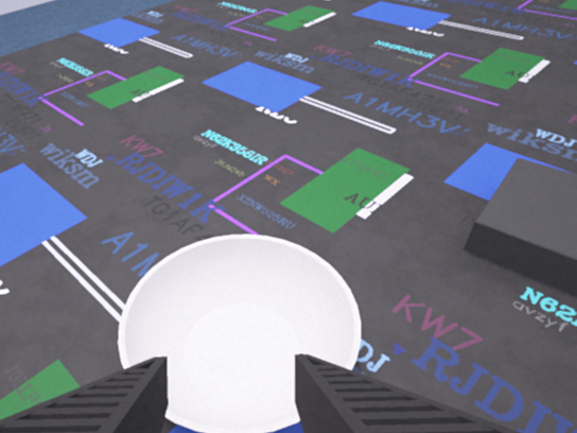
**How do I reposition the tool tip sideways and up or down so it's aimed at the point at column 261, row 204 (inches)?**
About 1.0 inches right and 2.5 inches up.

**What is the forward (approach-axis) distance from the jaw tips to the bowl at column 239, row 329 (inches)?**
I'd say 4.7 inches.

**Lining up with the point at column 304, row 168 — what's the left/right and up/down move for the gripper (inches)?**
Go 2.6 inches right and 3.8 inches up.

**Please report the left/right offset of the bowl from the gripper. Answer in inches.**
Something like 0.2 inches right.

**Forward gap along the gripper's axis between gripper tips and the point at column 304, row 168 (inches)?**
Approximately 9.7 inches.

